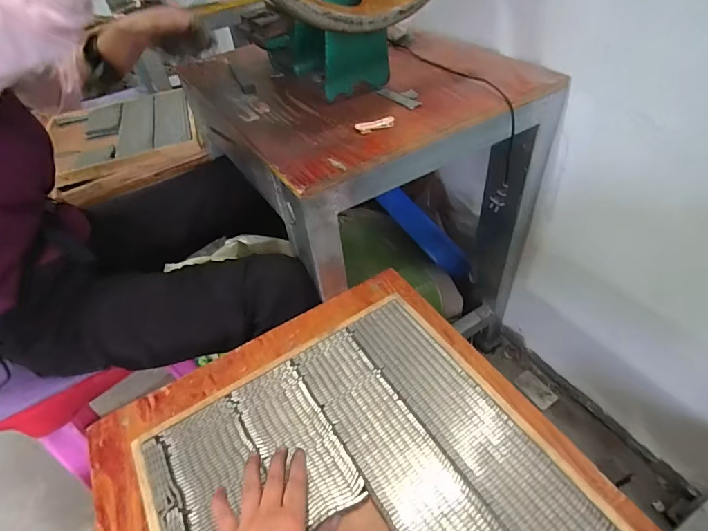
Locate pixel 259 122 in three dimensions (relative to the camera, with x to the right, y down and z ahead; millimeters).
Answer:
(-151, -230, 653)

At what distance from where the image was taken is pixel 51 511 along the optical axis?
3.097ft

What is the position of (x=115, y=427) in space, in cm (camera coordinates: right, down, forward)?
(-31.6, 21.5, 54.0)

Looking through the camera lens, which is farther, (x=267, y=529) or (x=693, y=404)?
(x=693, y=404)

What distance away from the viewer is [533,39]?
70.9 cm

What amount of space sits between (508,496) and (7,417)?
755 millimetres

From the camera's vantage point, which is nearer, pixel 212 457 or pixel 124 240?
pixel 212 457

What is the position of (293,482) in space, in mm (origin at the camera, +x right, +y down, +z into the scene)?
(-58, 208, 391)

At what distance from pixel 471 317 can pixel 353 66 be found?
69.2 centimetres

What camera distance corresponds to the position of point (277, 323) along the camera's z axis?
2.111 ft

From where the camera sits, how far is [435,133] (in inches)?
22.88

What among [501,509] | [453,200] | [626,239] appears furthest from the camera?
[453,200]

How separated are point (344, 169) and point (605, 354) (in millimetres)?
760

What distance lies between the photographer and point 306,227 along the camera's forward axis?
556mm

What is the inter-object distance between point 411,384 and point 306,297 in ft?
0.725

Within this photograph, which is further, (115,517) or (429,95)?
(429,95)

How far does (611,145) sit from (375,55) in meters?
0.427

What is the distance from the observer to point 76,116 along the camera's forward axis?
1.205 m

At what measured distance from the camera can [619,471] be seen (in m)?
0.935

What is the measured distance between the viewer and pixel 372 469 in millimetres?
452

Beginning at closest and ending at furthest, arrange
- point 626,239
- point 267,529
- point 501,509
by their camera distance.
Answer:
1. point 267,529
2. point 501,509
3. point 626,239

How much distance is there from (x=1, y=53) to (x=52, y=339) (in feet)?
1.415

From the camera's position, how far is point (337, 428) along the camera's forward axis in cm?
48.5
